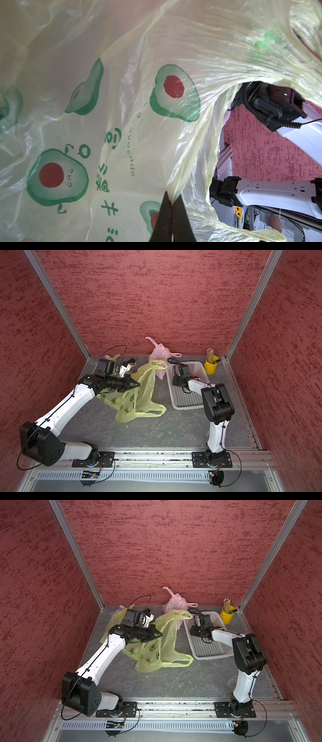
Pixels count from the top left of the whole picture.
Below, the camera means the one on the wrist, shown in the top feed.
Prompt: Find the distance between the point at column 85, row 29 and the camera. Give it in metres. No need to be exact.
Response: Approx. 0.12 metres.

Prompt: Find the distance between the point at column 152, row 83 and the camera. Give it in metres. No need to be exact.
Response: Approx. 0.09 metres.

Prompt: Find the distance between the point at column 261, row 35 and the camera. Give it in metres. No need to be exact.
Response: Approx. 0.08 metres.

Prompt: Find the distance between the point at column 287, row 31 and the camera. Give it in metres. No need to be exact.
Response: Approx. 0.07 metres.

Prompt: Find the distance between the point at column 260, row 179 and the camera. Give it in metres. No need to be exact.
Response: Approx. 0.68 metres.

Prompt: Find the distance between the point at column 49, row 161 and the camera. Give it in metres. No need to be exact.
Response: Approx. 0.13 metres.

